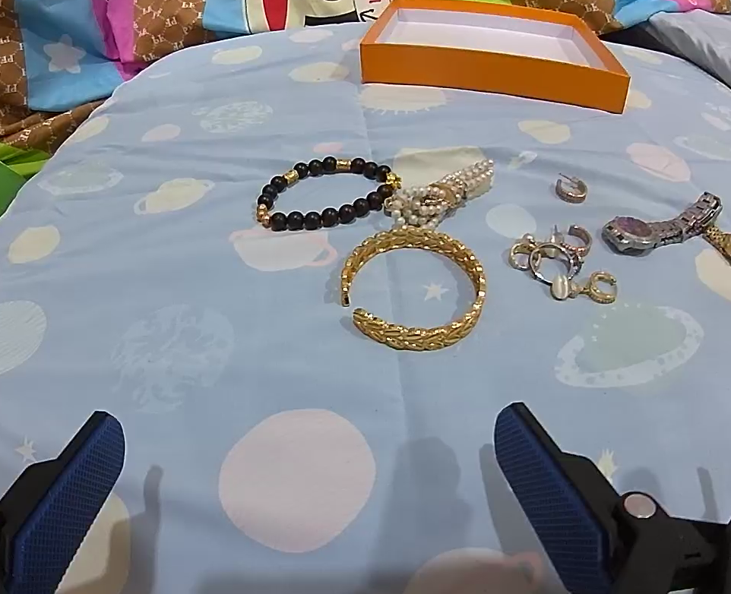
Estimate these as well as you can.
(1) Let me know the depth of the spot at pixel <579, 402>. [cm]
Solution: Close to 14.6 cm.
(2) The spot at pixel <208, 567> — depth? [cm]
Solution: The spot at pixel <208, 567> sits about 11.3 cm away.
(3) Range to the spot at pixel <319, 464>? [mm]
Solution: 136 mm, roughly.
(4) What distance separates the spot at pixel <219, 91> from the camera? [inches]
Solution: It's 13.4 in away.
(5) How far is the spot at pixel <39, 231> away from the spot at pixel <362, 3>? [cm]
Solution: Roughly 46.6 cm.
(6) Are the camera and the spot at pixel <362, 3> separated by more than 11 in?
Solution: yes
